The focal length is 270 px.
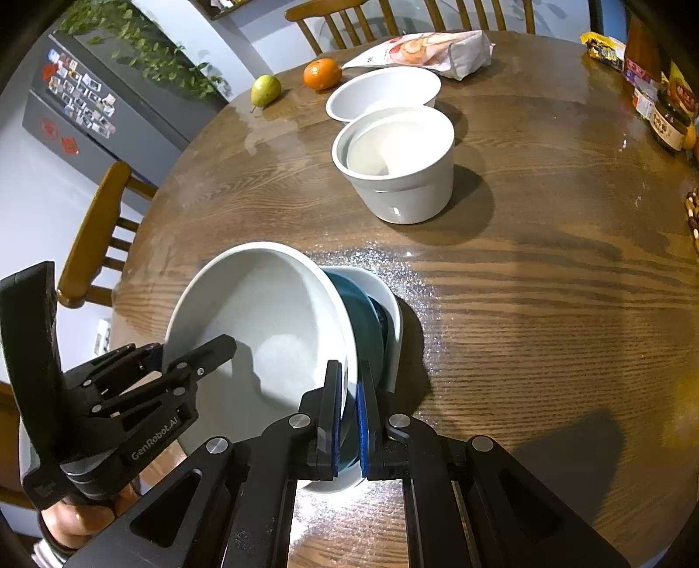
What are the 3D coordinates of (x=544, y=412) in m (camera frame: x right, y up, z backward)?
(0.120, -0.069, -0.121)

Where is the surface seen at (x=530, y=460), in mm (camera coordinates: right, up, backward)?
(111, -98, -113)

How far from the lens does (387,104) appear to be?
0.245m

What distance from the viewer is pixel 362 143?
181 millimetres

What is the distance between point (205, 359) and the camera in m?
0.149

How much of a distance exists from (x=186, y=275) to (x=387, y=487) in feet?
1.022

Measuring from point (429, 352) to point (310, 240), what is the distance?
0.137 metres

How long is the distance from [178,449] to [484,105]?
0.501m

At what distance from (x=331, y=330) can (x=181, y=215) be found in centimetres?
36.3

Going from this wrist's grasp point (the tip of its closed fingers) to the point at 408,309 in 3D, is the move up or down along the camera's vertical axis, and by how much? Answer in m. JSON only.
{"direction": "up", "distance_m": 0.030}

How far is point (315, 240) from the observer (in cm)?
22.7

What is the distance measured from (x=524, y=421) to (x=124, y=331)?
20.71 inches

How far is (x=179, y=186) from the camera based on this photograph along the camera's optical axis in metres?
0.416

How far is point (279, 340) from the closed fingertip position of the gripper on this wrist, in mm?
69

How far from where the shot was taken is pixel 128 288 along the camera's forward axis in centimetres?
37.7

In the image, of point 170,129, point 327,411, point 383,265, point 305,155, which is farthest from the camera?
point 170,129

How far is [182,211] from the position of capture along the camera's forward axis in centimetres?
36.4

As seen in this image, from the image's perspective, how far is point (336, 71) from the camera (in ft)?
0.986

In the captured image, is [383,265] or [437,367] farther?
[383,265]

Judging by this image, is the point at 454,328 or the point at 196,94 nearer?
the point at 454,328

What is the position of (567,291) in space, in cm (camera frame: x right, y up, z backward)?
(14.7, 0.5, -13.6)

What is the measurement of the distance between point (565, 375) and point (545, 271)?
0.233 feet

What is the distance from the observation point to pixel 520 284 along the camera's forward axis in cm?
15.2

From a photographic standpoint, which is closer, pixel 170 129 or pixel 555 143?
pixel 555 143

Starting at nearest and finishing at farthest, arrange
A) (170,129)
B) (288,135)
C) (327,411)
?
(327,411)
(288,135)
(170,129)

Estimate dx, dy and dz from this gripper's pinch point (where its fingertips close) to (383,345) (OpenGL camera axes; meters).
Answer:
(0.020, 0.010, -0.023)

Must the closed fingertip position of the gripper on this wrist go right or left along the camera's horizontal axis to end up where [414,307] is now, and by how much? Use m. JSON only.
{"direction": "right", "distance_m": 0.044}
